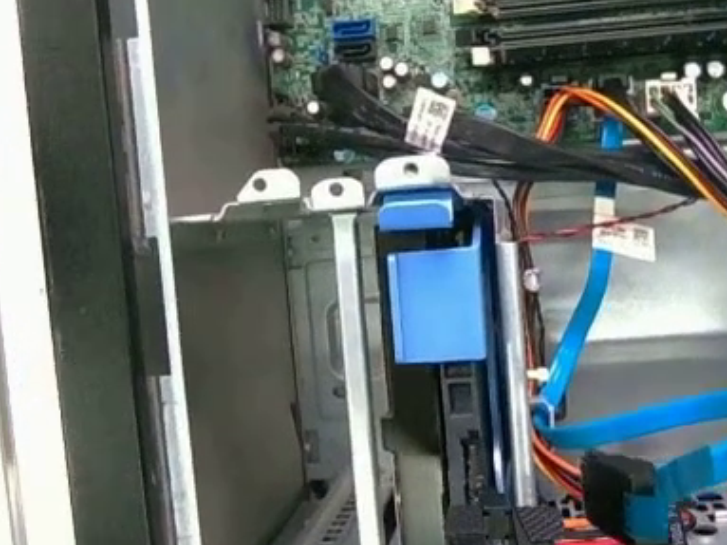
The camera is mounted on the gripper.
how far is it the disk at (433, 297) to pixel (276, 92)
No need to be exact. 17 centimeters.
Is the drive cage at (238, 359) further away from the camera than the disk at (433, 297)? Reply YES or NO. YES.
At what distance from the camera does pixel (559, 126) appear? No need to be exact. 26 centimeters.
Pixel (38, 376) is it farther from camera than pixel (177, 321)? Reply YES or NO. YES.
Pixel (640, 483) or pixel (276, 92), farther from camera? Pixel (276, 92).
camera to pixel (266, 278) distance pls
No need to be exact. 31 centimeters.
